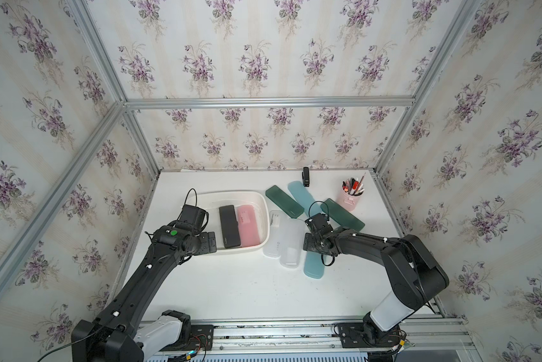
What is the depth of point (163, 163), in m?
1.223
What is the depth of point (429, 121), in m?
0.931
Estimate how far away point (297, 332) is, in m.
0.760
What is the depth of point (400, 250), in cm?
52.2
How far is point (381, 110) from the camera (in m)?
1.034
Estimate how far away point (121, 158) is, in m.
0.981
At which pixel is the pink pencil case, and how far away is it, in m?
(248, 230), 1.004 m
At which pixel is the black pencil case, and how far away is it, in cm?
(231, 234), 96.4 cm
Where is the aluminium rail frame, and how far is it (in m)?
(451, 334), 0.770 m
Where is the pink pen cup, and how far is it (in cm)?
(352, 189), 101.6 cm
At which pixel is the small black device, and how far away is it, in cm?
(306, 175), 116.9 cm
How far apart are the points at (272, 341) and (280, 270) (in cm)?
23.8
